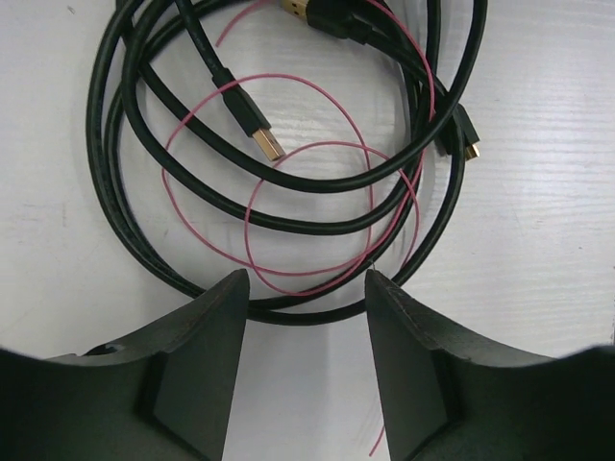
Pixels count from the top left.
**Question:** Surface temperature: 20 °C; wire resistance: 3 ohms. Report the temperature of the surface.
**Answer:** The surface temperature is 20 °C.

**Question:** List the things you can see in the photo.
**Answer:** Black cables with gold-coloured connectors, a thin pinkish-red wire and two dark gripper fingers are in view on a pale surface.

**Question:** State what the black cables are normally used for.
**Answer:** Connecting electronic devices

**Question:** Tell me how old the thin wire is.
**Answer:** I can't tell how old the thin wire is from the photo.

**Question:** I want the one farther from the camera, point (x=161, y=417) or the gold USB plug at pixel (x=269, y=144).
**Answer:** gold USB plug at pixel (x=269, y=144)

